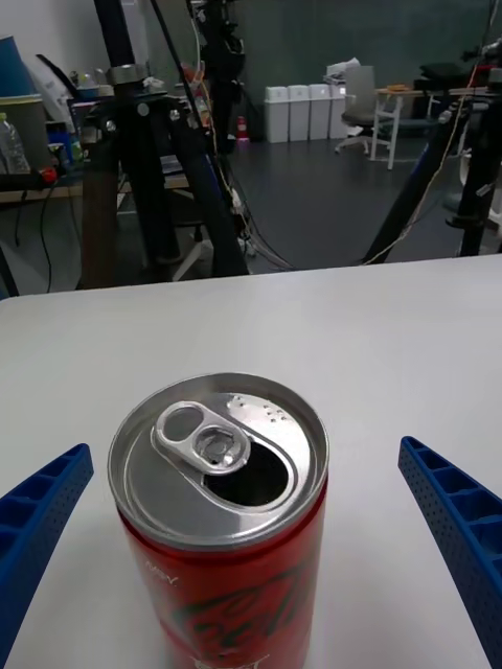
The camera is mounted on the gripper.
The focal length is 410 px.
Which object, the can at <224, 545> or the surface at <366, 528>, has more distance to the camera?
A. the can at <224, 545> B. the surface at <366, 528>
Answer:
B
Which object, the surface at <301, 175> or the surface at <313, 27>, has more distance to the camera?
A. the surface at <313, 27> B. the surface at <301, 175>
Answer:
A
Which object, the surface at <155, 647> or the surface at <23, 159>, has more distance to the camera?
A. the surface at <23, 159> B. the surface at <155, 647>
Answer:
A
